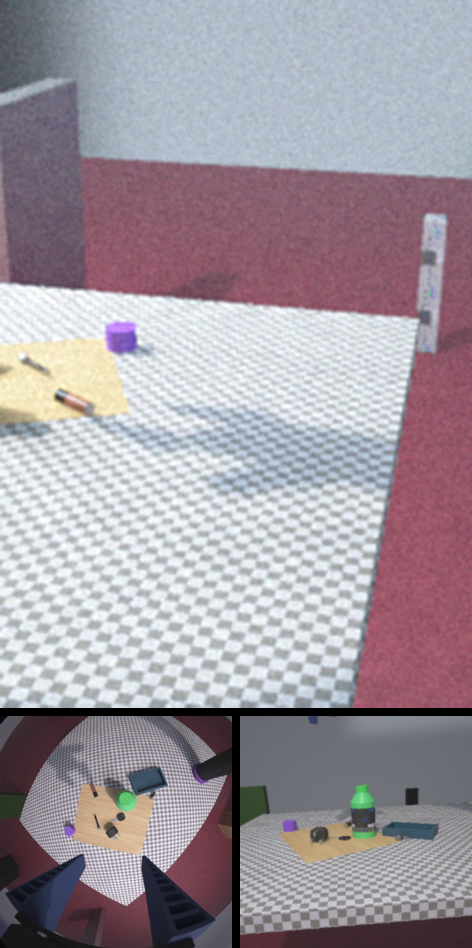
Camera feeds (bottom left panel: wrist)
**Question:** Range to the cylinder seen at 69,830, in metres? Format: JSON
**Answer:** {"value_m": 0.349}

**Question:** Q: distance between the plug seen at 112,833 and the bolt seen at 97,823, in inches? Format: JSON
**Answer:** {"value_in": 2.6}

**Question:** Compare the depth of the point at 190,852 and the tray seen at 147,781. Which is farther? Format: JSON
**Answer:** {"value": "point at 190,852"}

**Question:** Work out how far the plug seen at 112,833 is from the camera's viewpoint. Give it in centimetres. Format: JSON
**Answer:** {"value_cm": 32.9}

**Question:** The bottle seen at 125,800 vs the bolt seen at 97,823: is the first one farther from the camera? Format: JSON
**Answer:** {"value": false}

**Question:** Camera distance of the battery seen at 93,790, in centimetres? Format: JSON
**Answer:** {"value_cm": 32.6}

